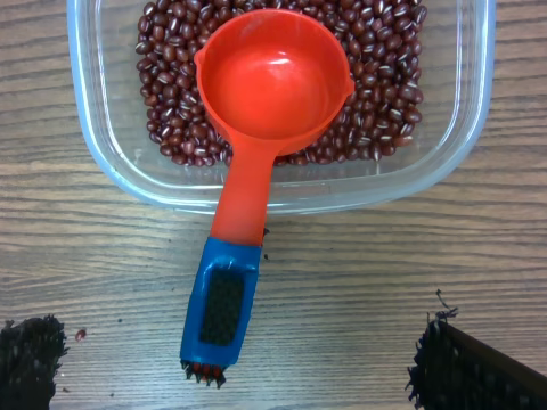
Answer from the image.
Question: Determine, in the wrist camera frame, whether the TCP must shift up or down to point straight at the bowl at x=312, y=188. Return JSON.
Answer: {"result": "up"}

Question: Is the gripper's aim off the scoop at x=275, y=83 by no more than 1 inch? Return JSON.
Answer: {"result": false}

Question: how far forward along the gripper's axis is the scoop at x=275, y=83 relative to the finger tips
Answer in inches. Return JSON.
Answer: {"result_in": 4.2}

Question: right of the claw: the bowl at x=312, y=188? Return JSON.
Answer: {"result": true}

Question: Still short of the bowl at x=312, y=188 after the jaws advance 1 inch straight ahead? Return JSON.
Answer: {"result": true}

